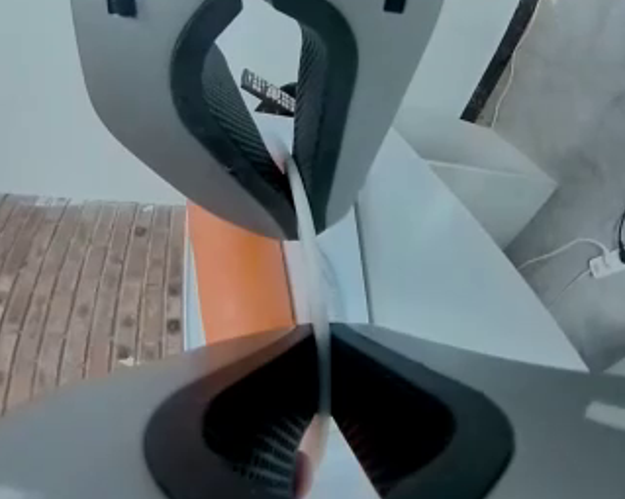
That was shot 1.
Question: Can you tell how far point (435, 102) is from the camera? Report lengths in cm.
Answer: ~84.7 cm

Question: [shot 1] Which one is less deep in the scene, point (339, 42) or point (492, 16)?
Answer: point (339, 42)

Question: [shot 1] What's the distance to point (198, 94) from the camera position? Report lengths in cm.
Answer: ~8.0 cm

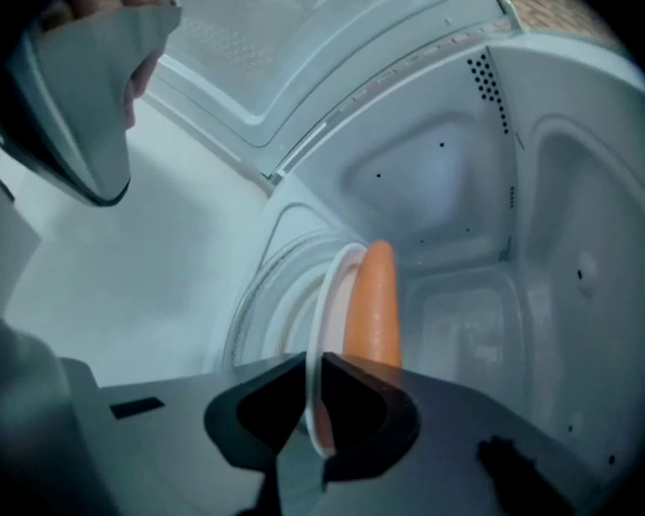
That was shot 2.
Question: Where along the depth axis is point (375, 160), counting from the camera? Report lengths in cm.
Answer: ~13.3 cm

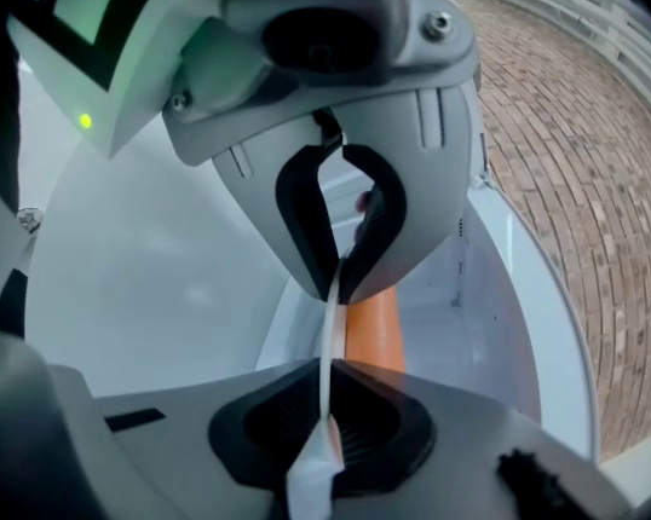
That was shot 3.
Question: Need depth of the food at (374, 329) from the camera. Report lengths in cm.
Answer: ~9.5 cm

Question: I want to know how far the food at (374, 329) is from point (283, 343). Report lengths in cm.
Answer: ~9.1 cm

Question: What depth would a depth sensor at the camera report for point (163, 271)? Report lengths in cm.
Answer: ~10.9 cm

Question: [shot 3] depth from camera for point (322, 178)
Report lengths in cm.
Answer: ~19.8 cm

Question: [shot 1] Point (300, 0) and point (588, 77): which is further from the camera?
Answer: point (588, 77)

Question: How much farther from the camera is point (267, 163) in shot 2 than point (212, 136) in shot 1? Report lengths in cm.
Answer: 5.5 cm

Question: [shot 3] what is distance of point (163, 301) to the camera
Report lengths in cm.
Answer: ~10.5 cm

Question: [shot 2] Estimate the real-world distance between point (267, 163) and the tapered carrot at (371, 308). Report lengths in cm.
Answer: ~15.5 cm

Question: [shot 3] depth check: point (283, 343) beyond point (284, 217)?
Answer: yes

